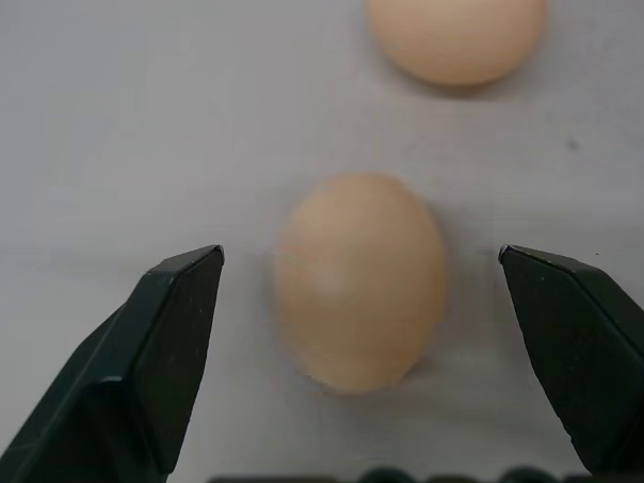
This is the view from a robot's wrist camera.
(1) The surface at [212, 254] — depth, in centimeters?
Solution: 9 cm
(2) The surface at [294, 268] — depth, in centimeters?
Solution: 10 cm
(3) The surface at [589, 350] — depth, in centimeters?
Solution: 7 cm
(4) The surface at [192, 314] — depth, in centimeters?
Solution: 8 cm
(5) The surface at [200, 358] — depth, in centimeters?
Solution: 8 cm
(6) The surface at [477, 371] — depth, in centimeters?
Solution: 10 cm
